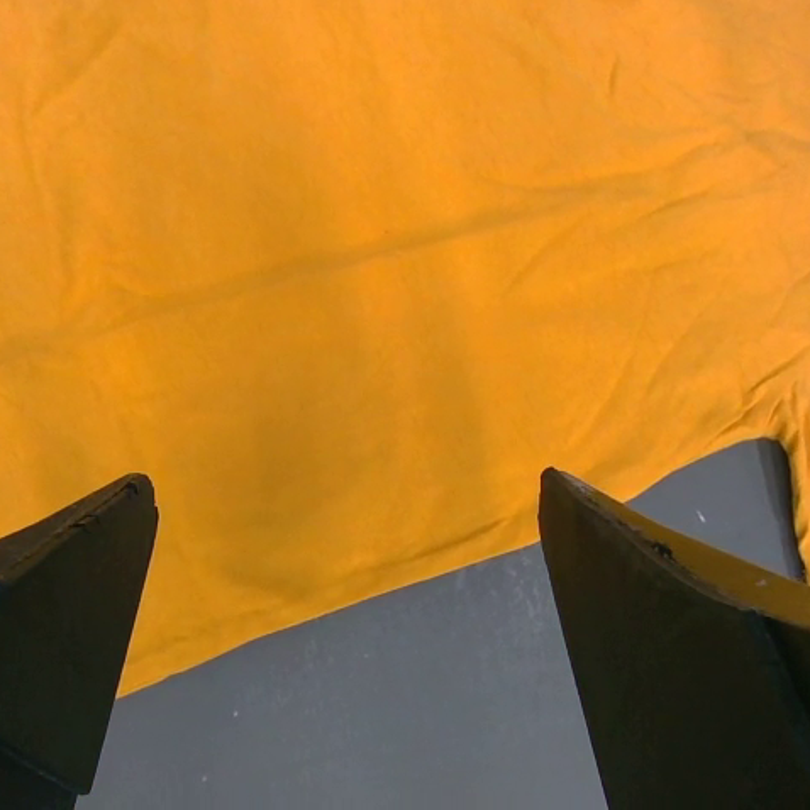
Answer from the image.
How far does the arm still need to advance before the fingertips are even with the orange cloth at (343,263)?
a. 0.039 meters
b. 0.062 meters
c. 0.098 meters
d. 0.157 meters
Answer: c
